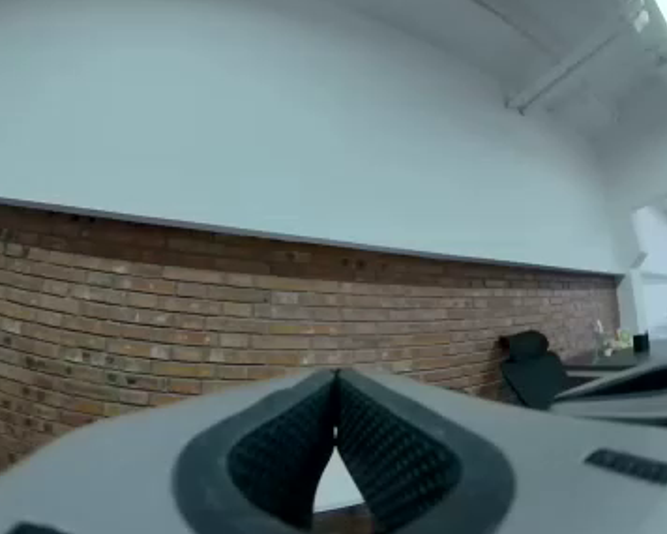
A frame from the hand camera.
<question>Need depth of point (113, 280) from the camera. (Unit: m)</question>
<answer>Estimated at 0.899 metres.</answer>
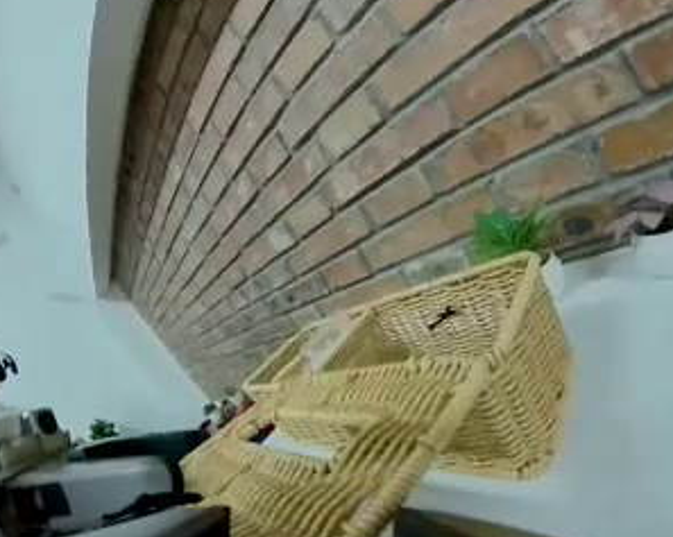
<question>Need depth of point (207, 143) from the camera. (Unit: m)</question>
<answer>Estimated at 0.660 metres.</answer>
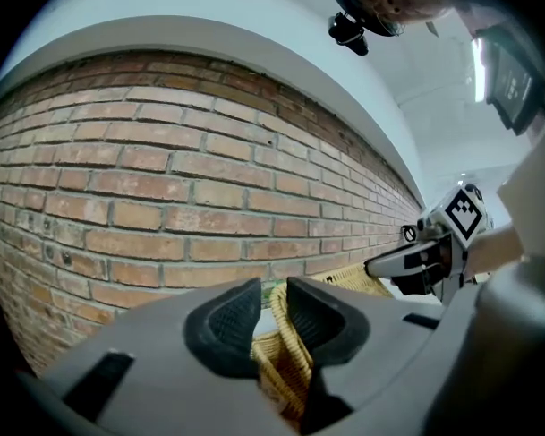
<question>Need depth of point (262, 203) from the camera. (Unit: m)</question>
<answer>Estimated at 0.319 metres.</answer>
